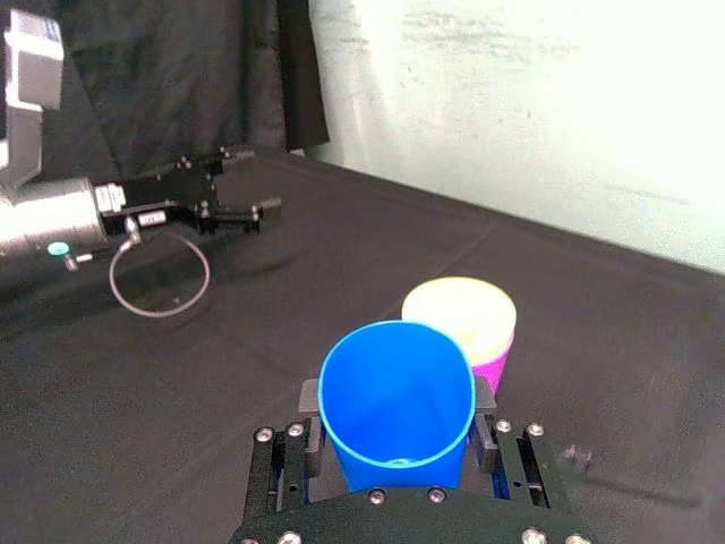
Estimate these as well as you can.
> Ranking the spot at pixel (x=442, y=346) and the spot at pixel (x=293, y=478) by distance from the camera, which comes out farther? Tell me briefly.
That would be the spot at pixel (x=442, y=346).
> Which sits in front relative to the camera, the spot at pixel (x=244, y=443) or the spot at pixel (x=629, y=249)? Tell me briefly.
That's the spot at pixel (x=244, y=443).
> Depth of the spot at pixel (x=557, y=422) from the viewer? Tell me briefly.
Roughly 299 mm.
